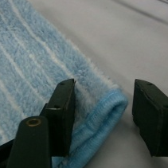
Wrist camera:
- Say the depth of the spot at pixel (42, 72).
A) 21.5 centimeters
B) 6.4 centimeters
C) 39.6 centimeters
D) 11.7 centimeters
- D
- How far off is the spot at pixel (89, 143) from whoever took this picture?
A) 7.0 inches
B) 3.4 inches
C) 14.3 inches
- B
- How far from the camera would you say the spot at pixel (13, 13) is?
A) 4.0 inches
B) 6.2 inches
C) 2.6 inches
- B
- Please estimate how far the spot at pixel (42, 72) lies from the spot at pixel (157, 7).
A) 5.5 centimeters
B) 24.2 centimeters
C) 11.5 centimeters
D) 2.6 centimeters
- C
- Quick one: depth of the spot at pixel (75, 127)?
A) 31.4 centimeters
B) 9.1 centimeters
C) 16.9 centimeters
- B
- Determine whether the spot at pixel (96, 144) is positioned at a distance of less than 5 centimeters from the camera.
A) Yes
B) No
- B
